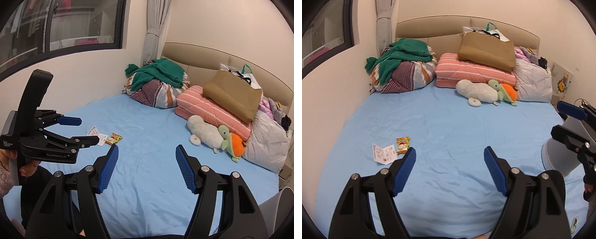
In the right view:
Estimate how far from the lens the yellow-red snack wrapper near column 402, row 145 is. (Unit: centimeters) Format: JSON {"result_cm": 44.4}
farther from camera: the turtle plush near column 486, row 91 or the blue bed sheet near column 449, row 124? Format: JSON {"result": "turtle plush"}
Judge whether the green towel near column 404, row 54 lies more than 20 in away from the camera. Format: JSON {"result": true}
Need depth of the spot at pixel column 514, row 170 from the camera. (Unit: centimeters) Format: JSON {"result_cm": 6.9}
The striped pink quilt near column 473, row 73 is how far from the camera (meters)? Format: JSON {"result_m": 0.713}
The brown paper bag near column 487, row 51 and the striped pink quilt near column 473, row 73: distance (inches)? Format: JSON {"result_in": 8.2}
